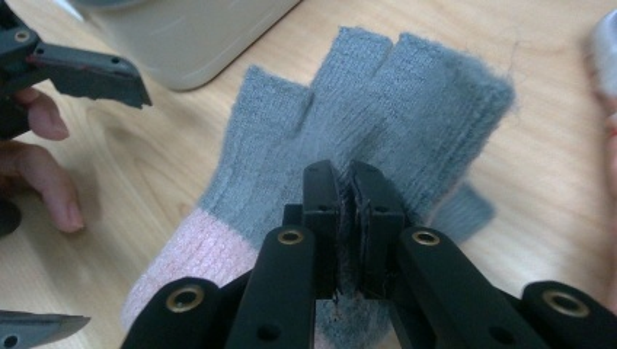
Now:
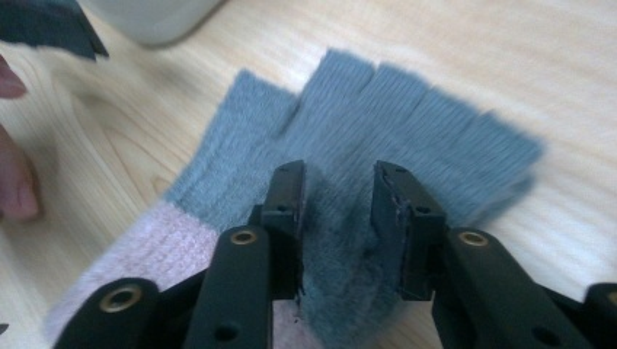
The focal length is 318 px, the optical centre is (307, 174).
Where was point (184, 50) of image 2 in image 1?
[205, 94]
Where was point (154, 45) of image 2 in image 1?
[181, 90]
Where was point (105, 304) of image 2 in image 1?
on the gripper
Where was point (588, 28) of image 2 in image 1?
[531, 92]
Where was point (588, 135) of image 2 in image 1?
[530, 178]
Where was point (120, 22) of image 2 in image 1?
[154, 72]
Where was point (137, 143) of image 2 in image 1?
[164, 173]
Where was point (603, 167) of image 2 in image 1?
[540, 203]
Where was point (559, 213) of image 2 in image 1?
[508, 238]
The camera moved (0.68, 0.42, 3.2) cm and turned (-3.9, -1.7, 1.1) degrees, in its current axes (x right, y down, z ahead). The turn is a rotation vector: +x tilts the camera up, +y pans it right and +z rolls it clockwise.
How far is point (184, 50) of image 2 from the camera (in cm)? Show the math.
Same point in image 1: (205, 94)
Lens distortion: small
Corrected for the turn = (205, 94) rotated by (3.9, 1.7, -1.1) degrees = (212, 73)
Disparity in x = 212 − 184 = 28 px
Pixels from centre = 212 − 307 = -95 px
Depth = (focal length × move right − pixels from centre × move ahead) / disparity = (318 × 0.68 − (-95) × 3.2) / 28 = (216.24 − (-304)) / 28 = 520.24 / 28 = 18.6 cm
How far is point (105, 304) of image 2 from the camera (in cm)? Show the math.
Same point in image 1: it moves with the camera, so can't triangulate
Depth ≈ 5.1 cm
